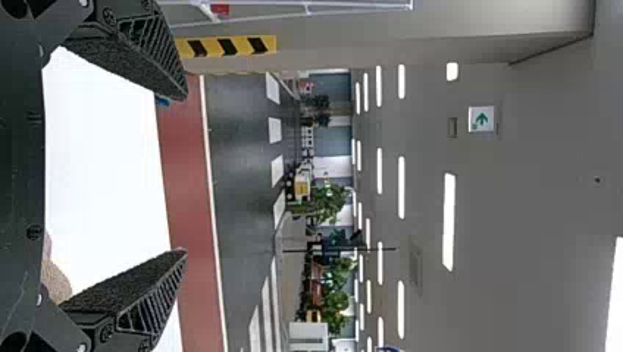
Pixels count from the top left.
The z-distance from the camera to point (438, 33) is 6.2 ft.
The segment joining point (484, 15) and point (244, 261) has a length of 12.3 ft.
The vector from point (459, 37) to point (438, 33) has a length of 0.5 ft.
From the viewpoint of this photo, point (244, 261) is 14.0 ft away.
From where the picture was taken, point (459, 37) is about 6.3 ft away.
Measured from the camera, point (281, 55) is 7.0 ft away.
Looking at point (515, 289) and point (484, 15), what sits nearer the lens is point (484, 15).
